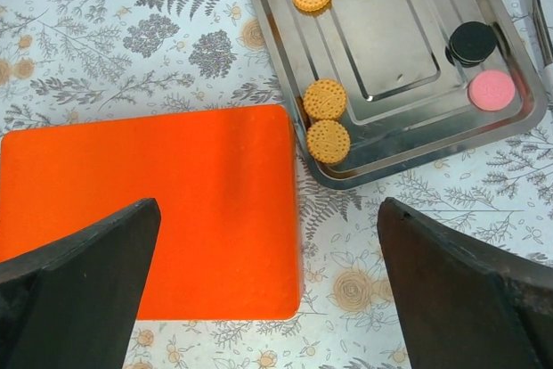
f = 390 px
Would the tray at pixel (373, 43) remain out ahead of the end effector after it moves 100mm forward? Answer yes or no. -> yes
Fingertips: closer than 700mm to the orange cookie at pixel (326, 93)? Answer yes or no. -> yes
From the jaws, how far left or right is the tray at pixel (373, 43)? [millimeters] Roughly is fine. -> right: 122mm
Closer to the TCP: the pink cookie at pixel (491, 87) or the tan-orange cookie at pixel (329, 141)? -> the tan-orange cookie
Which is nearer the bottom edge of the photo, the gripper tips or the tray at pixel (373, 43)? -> the gripper tips
